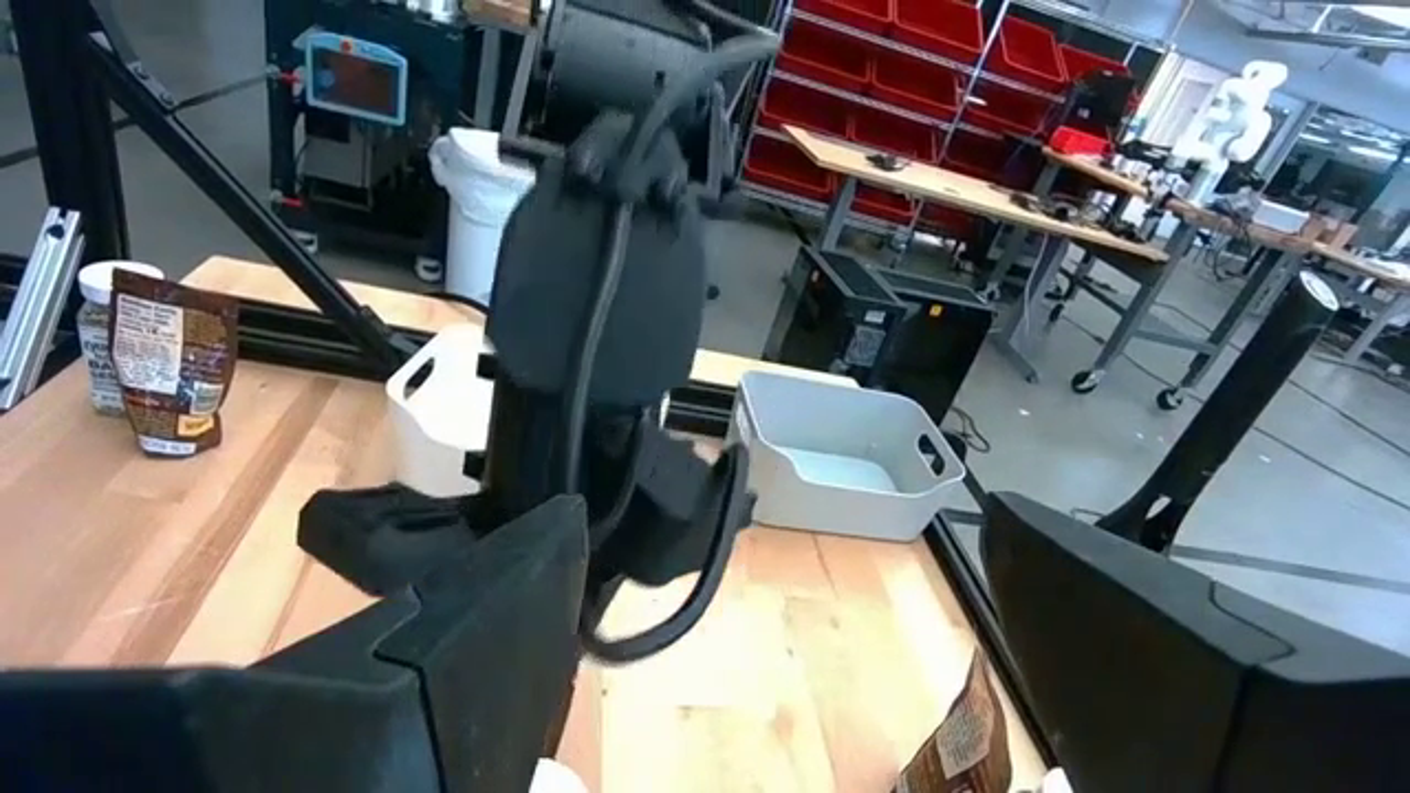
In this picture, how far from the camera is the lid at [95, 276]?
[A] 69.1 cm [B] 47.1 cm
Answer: B
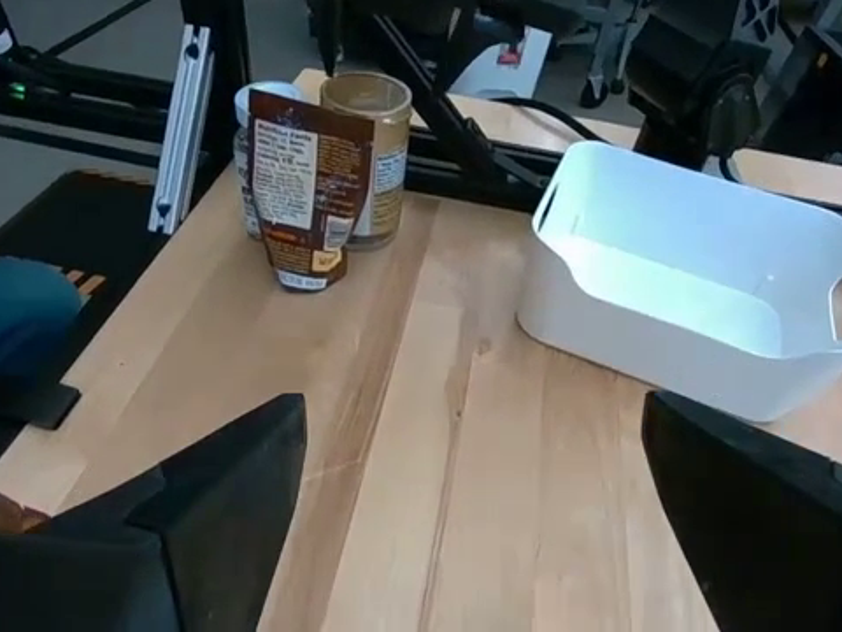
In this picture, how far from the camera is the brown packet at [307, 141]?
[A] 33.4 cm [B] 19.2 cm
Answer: A
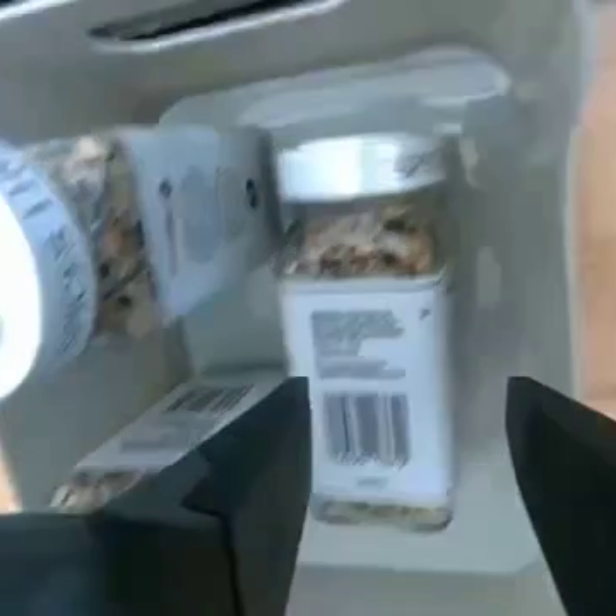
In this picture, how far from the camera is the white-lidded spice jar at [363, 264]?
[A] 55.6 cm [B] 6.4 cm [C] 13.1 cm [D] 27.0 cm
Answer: C
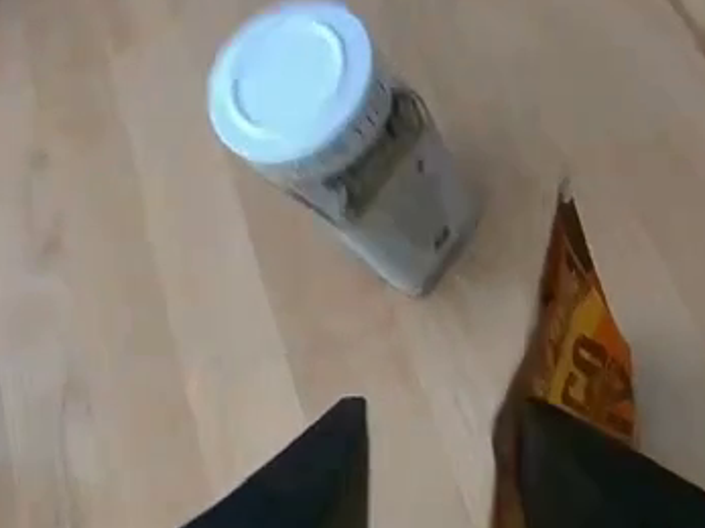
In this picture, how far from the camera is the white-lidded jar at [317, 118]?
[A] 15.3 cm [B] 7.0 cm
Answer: A
